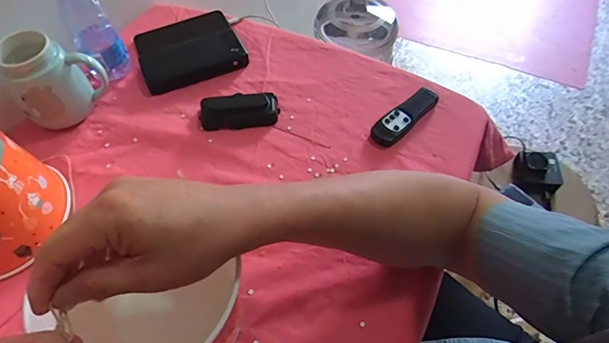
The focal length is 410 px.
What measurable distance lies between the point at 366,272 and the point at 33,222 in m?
0.38

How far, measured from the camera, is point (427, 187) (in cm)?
38.7

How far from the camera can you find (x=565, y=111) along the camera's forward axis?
167.0 cm

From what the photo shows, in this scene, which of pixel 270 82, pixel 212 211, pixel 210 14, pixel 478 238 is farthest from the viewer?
pixel 210 14

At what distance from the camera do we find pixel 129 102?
605 millimetres

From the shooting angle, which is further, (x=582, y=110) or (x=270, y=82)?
(x=582, y=110)

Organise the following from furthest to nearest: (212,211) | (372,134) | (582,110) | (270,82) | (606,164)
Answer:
(582,110), (606,164), (270,82), (372,134), (212,211)

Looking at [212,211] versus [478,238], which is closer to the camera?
[212,211]

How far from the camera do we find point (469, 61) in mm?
1835

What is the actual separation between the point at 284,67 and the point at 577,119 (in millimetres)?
1522

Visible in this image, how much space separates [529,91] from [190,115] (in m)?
1.62

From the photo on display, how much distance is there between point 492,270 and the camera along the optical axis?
0.36 meters

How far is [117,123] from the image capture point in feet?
1.90

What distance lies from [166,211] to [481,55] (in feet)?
6.16

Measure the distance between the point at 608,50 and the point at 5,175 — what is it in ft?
8.01

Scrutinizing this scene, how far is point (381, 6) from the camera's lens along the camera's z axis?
136.6 centimetres

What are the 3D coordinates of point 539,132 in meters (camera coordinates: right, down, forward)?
(0.901, -0.150, 1.591)

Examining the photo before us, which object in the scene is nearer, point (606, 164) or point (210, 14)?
point (210, 14)

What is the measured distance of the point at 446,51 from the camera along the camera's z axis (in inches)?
73.16

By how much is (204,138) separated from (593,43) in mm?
2175

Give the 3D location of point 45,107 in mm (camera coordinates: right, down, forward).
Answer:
(-336, -83, 537)

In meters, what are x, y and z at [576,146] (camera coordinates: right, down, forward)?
(1.031, -0.095, 1.574)

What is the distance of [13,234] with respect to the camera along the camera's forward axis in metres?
0.45
